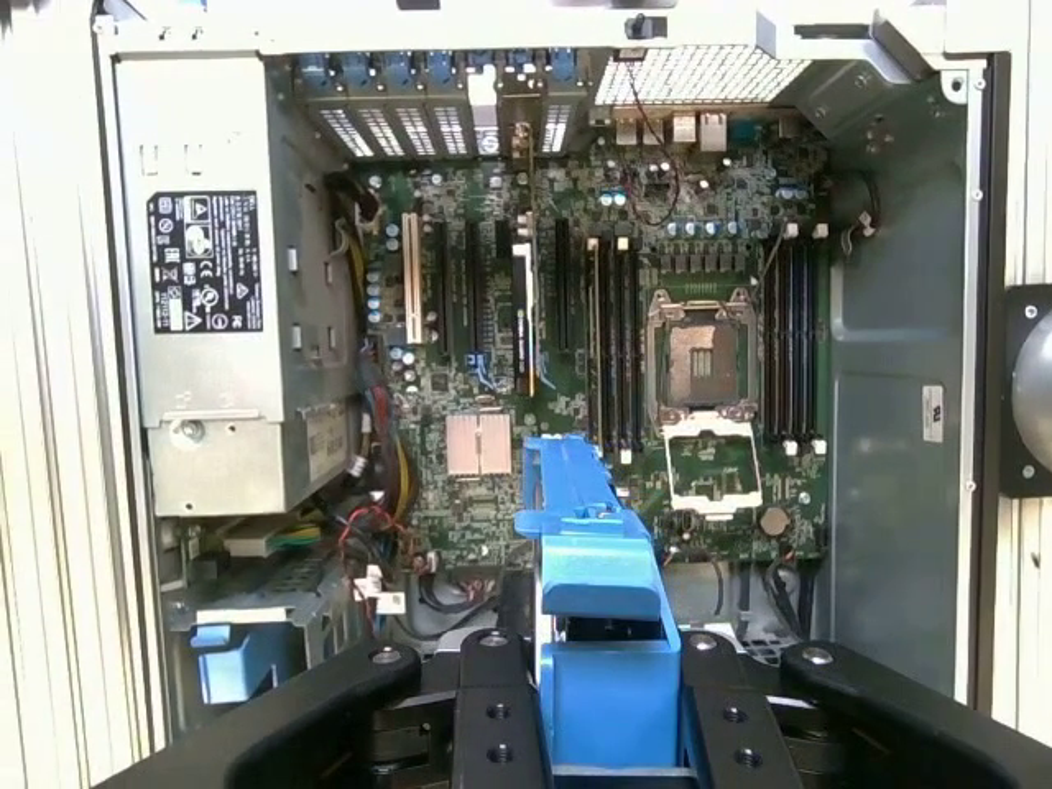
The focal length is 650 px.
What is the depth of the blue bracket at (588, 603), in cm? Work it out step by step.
Actual span ≈ 2.0 cm
Endpoints: (542, 610), (662, 593)
Span in the image = √((662 - 542)² + (610 - 593)²) = 121 px
Depth = focal length · actual span / span in the image = 650 · 2.0 / 121 = 10.7 cm
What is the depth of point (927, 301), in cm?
35.2
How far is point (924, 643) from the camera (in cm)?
35.6
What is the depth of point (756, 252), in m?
0.456
